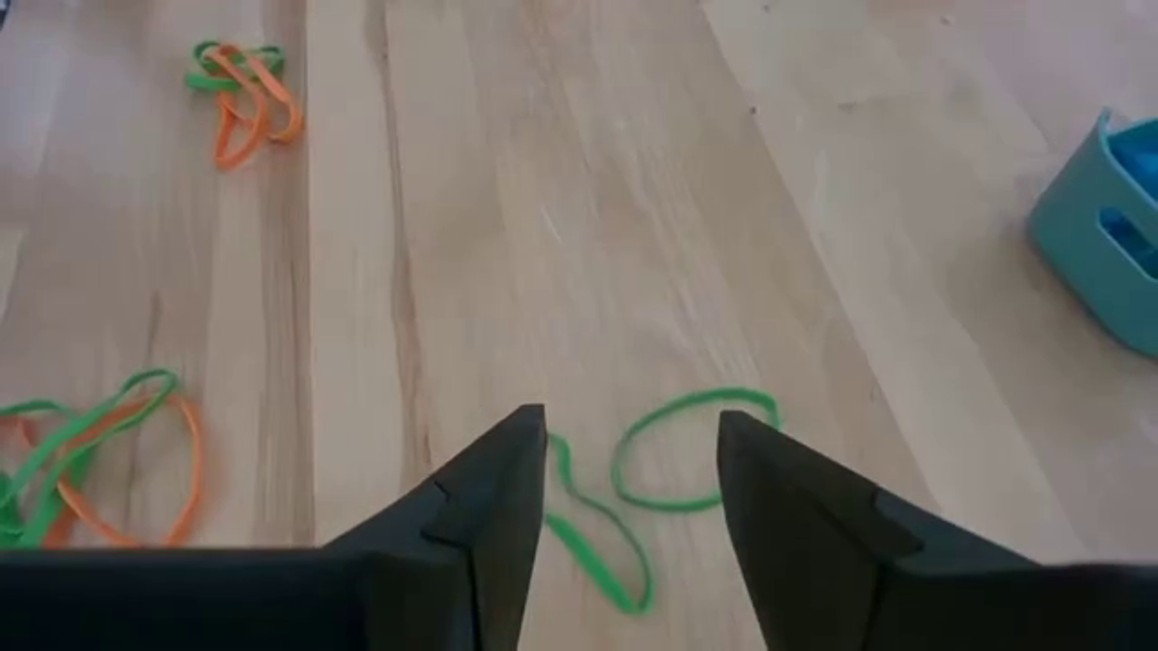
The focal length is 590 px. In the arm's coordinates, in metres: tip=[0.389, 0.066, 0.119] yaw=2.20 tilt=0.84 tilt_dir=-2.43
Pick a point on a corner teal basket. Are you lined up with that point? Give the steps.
Corner teal basket: at (1095, 210)
Spot straight below the gripper: (641, 530)
Offset right in the image ≈ 0.184 m
Offset up in the image ≈ 0.115 m
Image right, in the arm's axes = (cos(yaw), sin(yaw)) = (cos(2.20), sin(2.20)) = (-0.589, 0.808)
Image up, in the arm's axes = (-sin(yaw), cos(yaw)) = (-0.808, -0.589)
Move = offset right · image right + offset up · image up = 0.184 · (-0.589, 0.808) + 0.115 · (-0.808, -0.589) = (-0.201, 0.081) m
New position = tip + move = (0.389, 0.066) + (-0.201, 0.081) = (0.188, 0.147) m
Distance to move = √((-0.201)² + 0.081²) = 0.217 m
Lined up (within 0.02 m)? 0.217 ≥ 0.02, so no
